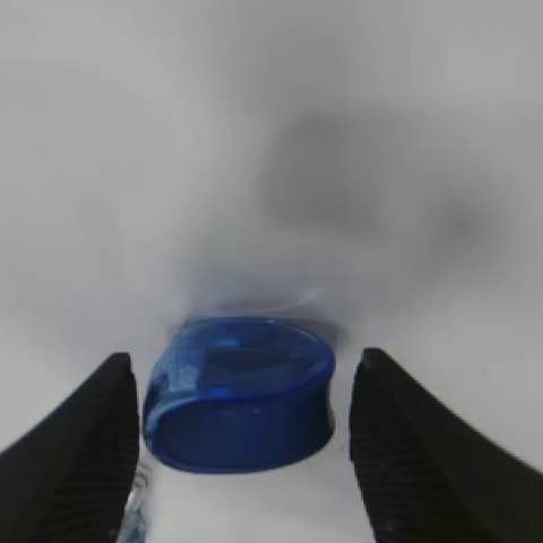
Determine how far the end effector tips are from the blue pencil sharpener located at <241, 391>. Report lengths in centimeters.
Close to 1.6 cm.
